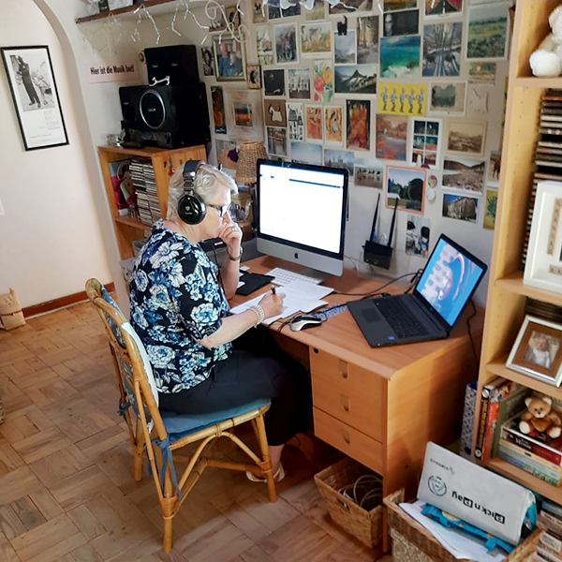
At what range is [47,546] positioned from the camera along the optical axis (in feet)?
6.41

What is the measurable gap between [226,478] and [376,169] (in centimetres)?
134

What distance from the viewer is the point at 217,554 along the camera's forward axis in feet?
6.09

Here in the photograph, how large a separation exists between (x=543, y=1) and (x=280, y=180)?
1.14 meters

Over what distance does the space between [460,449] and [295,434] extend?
612 millimetres

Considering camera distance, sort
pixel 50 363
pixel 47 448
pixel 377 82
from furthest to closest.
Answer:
pixel 50 363 > pixel 47 448 > pixel 377 82

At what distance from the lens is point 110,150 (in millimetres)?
2914

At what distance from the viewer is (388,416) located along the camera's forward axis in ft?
5.25

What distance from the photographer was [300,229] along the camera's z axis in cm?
218

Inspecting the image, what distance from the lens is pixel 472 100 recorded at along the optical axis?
5.68 ft

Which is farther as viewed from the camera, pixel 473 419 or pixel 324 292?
pixel 324 292

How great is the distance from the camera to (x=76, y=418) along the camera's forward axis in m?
2.70

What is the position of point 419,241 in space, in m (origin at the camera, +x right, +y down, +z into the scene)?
(0.51, -0.15, 2.04)

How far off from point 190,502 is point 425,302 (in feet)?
3.76

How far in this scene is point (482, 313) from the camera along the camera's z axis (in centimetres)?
185

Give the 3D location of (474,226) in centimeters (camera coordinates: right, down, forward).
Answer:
(64, -18, 185)

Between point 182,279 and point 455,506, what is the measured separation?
102 cm

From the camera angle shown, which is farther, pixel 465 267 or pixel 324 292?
pixel 324 292

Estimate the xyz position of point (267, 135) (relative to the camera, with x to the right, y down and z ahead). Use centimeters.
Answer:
(-6, -67, 255)

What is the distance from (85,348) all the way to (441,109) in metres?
2.54

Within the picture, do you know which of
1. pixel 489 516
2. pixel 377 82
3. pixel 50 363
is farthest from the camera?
pixel 50 363

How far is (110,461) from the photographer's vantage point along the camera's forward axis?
7.77ft

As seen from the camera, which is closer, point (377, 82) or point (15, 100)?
point (377, 82)
